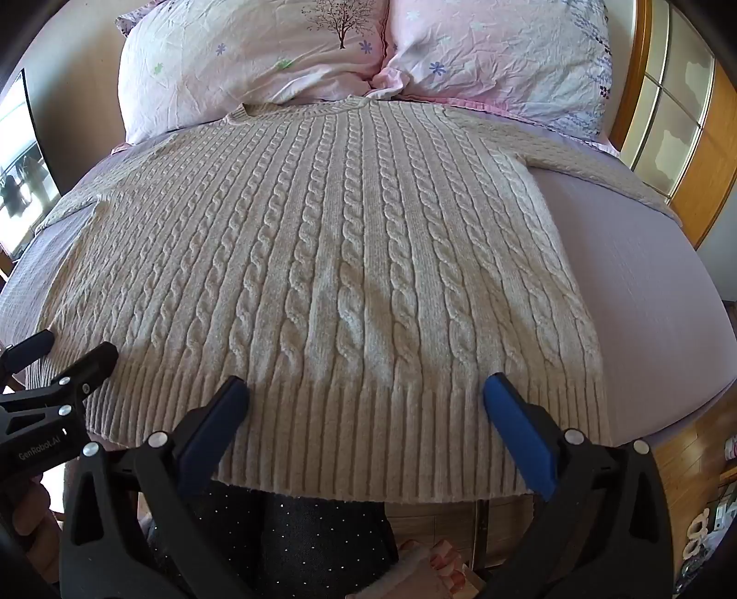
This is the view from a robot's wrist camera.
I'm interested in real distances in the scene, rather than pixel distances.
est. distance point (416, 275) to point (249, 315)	8.5 centimeters
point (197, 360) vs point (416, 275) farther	point (416, 275)
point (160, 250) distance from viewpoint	16.0 centimeters
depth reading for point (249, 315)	12.9 centimeters
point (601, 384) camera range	10.3 centimeters
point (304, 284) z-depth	13.9 centimeters
